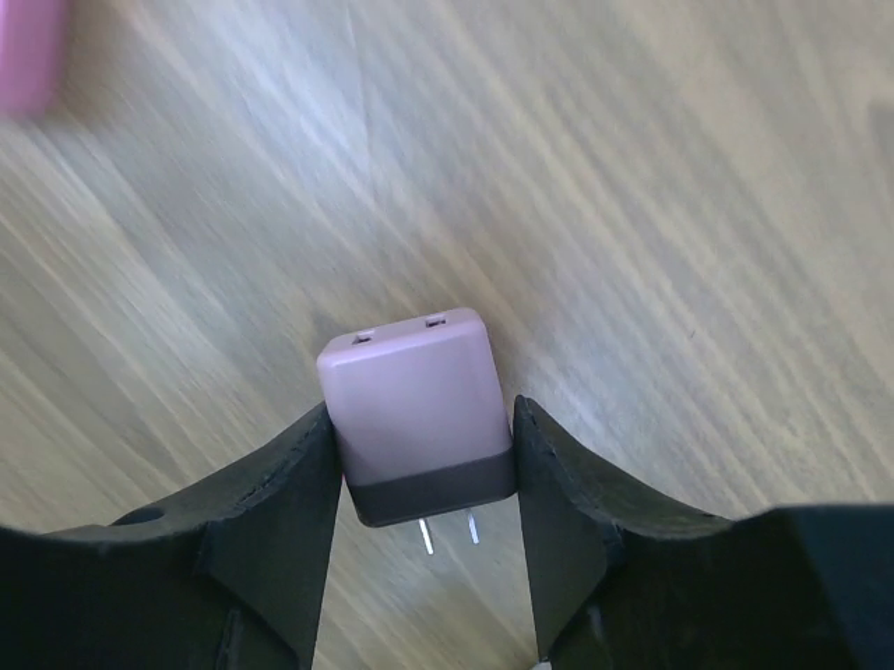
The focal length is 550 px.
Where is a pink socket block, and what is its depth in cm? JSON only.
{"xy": [32, 24], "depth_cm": 15.5}
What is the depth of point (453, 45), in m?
0.158
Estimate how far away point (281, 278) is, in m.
0.170
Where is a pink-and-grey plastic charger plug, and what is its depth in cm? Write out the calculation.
Position in the image: (411, 387)
Opposite edges: (395, 322), (441, 512)
Size in pixels = √((441 − 395)² + (512 − 322)²) = 195 px
Real size ≈ 4.6 cm
Distance = focal length × real size ÷ size in pixels = 550 × 4.6 ÷ 195 = 13.0 cm
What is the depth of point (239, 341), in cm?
17.4
